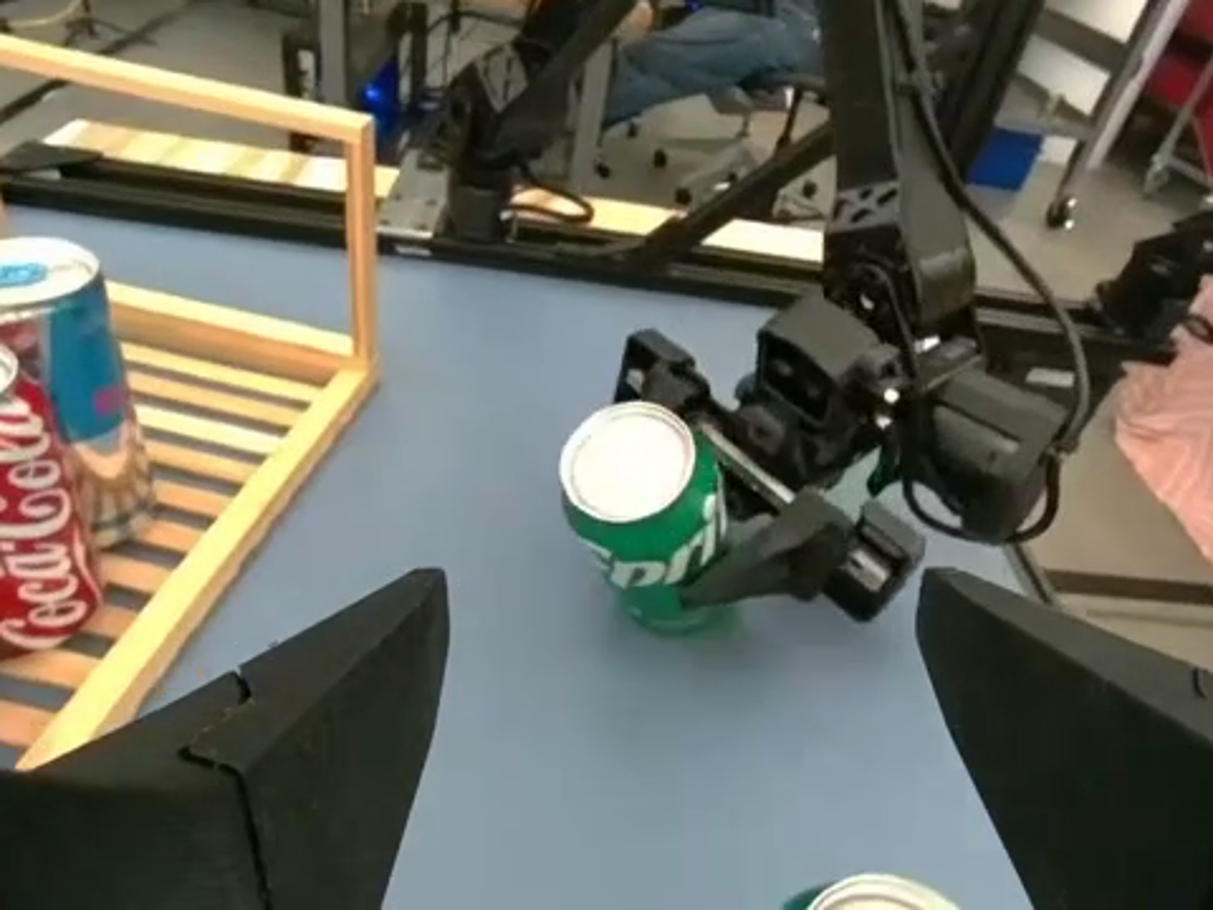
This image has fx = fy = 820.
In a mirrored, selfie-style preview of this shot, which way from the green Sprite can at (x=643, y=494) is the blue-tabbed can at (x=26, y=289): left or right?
right
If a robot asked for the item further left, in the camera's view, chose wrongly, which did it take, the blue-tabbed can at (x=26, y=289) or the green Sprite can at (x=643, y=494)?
the green Sprite can
